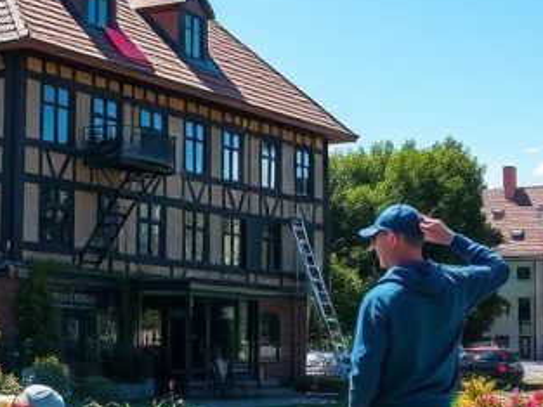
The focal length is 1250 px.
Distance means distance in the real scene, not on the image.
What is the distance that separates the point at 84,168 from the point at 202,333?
6.67 m

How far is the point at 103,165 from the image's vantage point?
30.1m

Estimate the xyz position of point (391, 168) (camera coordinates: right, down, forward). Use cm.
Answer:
(551, -163, 6060)

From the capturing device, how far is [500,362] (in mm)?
41444

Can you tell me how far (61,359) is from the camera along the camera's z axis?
94.0ft

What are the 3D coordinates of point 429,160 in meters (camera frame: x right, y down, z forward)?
(7.16, -2.00, 59.83)

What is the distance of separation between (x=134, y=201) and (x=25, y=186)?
150 inches

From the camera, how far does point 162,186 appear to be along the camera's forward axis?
3272cm

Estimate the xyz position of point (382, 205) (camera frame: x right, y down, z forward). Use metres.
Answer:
(4.99, 0.09, 59.02)

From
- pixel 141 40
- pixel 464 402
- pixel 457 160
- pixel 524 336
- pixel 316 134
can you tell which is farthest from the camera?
pixel 524 336

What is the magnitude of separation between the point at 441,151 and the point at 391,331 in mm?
54618

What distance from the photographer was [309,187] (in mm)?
40261

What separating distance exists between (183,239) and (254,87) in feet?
19.6

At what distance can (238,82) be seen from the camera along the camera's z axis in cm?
3638

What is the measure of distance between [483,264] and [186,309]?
85.5ft

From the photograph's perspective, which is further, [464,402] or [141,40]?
[141,40]

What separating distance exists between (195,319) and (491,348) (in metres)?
13.7

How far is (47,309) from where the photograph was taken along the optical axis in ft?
90.5

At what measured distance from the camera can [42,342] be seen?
27219mm

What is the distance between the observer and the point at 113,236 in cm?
3026

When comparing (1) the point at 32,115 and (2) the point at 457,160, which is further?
(2) the point at 457,160

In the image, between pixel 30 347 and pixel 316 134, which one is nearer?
pixel 30 347

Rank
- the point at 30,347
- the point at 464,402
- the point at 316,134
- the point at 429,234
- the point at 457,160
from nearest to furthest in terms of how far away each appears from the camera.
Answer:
the point at 429,234
the point at 464,402
the point at 30,347
the point at 316,134
the point at 457,160
